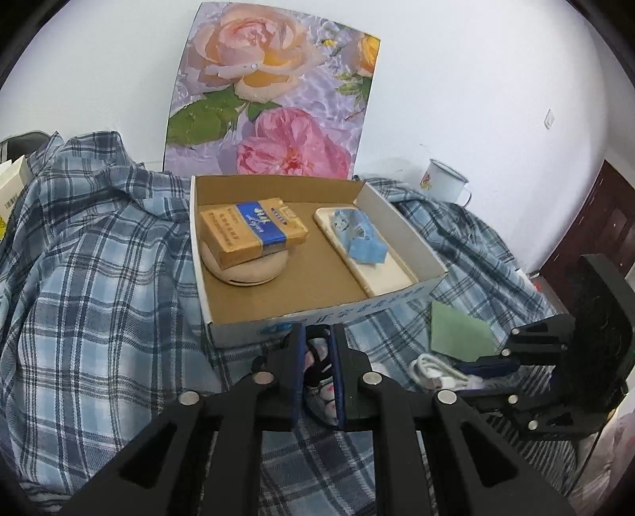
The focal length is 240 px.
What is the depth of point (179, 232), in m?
0.223
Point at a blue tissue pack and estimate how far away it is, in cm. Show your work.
Pixel: (353, 228)
Endpoints: (344, 247), (374, 226)
Span in the image = √((374 − 344)² + (247 − 226)²) = 37 px
Physical span ≈ 3.9 cm
Depth = focal length × physical span / span in the image = 240 × 3.9 / 37 = 25.3 cm
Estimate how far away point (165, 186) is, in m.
0.234
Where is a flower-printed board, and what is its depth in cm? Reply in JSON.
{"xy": [272, 88], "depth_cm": 27.3}
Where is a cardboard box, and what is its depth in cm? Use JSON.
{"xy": [316, 289], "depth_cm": 22.3}
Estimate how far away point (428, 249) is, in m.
0.263
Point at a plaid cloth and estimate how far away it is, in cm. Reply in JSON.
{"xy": [126, 285], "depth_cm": 15.9}
